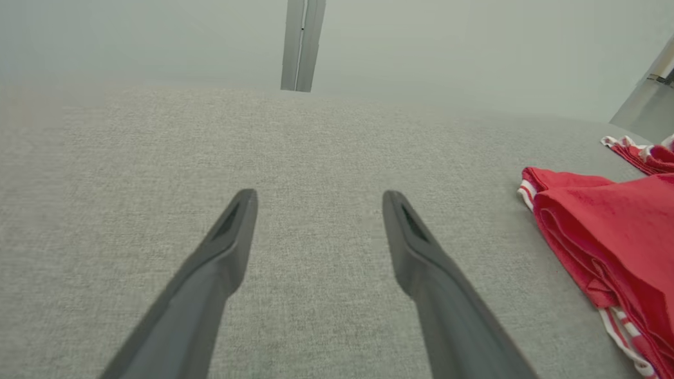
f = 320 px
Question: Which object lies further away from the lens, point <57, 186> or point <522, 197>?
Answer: point <522, 197>

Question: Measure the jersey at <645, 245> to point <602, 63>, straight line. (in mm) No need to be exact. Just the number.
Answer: 885

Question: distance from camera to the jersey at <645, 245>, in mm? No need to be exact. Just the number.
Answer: 229

